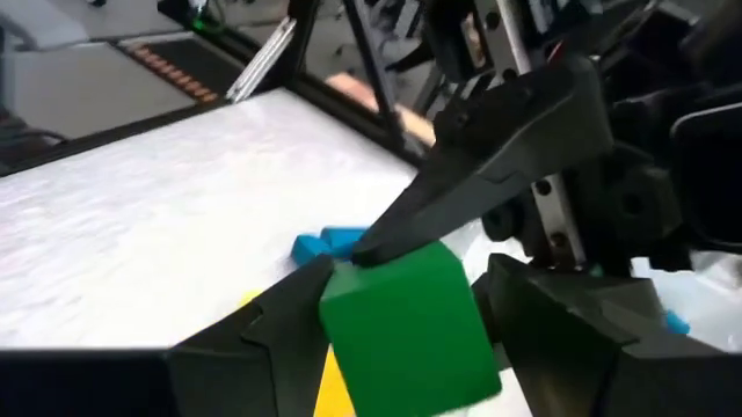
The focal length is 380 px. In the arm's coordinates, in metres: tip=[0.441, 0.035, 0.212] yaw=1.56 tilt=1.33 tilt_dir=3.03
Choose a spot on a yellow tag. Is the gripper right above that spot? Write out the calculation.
Yellow tag: pixel (331, 395)
Where the gripper would land: (406, 271)
Offset right in the picture ≈ 0.037 m (measured parallel to the ground, though from here the point appears left of the landing spot)
Offset up in the picture ≈ 0.062 m (measured parallel to the ground, though from here the point appears below the landing spot)
Picture right, in the arm's axes = (cos(yaw), sin(yaw)) = (cos(1.56), sin(1.56)) = (0.011, 1.000)
Picture up, in the arm's axes = (-sin(yaw), cos(yaw)) = (-1.000, 0.011)
Move = offset right × picture right + offset up × picture up = 0.037 × (0.011, 1.000) + 0.062 × (-1.000, 0.011) = (-0.062, 0.038) m
Target = tip + move = (0.441, 0.035) + (-0.062, 0.038) = (0.379, 0.073) m
Distance to move = √((-0.062)² + 0.038²) = 0.073 m
Lined up (within 0.02 m)? 0.073 ≥ 0.02, so no
